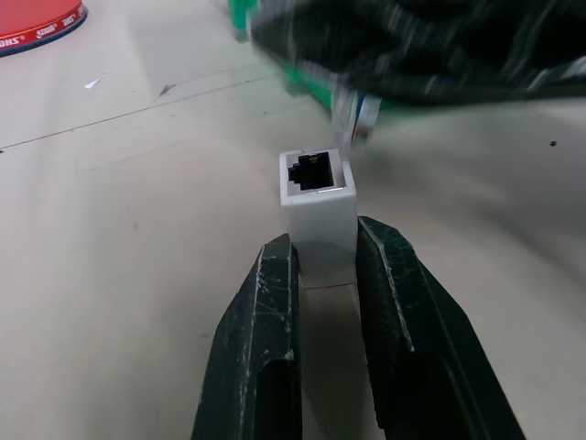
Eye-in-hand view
A ruler laid along the tiny white plastic coupler would read about 0.04 meters.
The camera depth at the tiny white plastic coupler is 0.08 meters.
